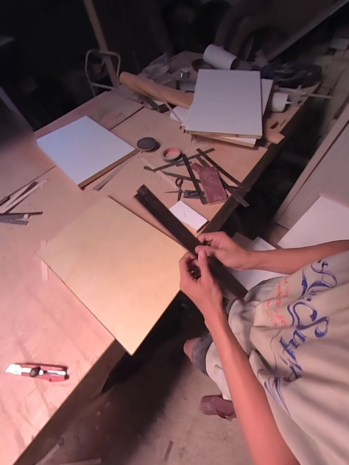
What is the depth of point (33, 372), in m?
0.474
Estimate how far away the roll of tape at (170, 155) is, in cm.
88.6
